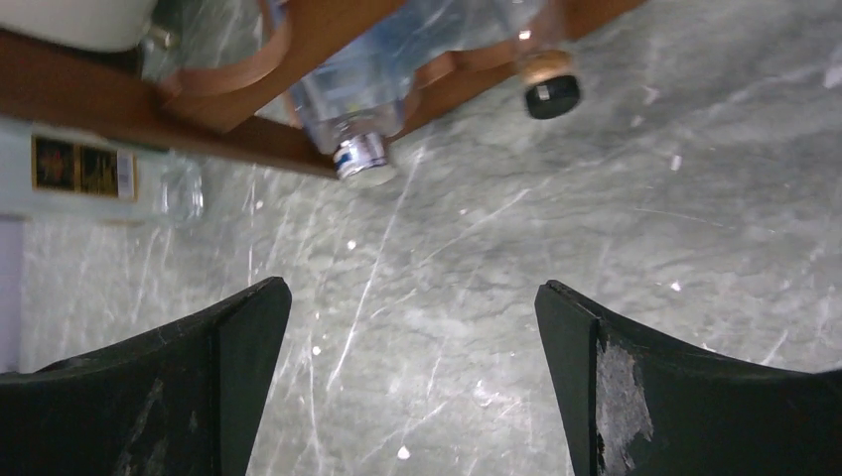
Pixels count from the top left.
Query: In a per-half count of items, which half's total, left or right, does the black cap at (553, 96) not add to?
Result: left
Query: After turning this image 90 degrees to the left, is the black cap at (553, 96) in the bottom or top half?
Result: top
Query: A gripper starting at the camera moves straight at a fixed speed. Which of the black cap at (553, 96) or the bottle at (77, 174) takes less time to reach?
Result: the black cap
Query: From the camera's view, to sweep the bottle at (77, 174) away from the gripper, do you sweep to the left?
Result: yes
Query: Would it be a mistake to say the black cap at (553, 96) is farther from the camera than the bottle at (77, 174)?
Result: yes
